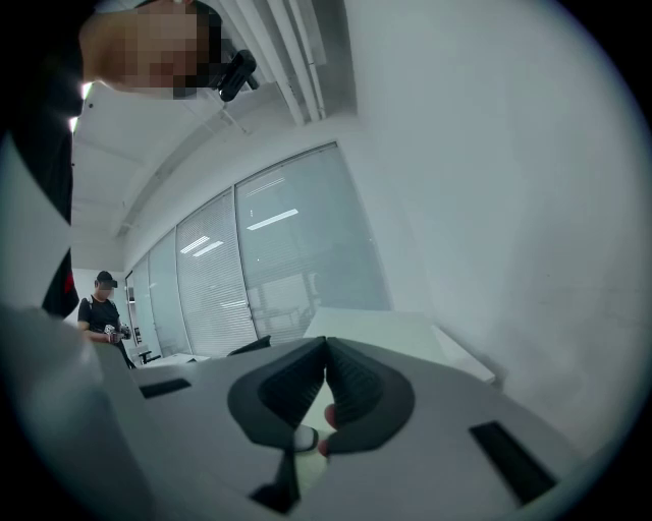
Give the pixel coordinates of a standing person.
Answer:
(103, 305)

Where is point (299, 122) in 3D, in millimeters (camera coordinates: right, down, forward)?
(-297, -1376, 1194)

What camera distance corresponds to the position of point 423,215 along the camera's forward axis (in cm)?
73.9

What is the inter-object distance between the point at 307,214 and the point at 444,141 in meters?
0.95

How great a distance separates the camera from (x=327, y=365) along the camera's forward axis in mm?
96

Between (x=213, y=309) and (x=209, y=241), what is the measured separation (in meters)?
0.67

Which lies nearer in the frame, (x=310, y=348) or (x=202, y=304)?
(x=310, y=348)

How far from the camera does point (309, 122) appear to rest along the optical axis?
122.4 cm

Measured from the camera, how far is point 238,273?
1.20 meters

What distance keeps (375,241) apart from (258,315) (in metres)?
1.06

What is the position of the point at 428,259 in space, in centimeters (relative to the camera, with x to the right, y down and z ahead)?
(59.4, -1.1, 82.7)

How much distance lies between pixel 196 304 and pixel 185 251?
0.62 meters

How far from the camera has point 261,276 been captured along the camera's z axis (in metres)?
1.16

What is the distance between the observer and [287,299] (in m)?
1.10

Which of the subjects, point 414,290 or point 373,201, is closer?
point 414,290

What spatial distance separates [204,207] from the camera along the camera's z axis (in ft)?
4.54

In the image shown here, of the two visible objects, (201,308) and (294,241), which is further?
(201,308)

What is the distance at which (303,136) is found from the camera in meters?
1.22
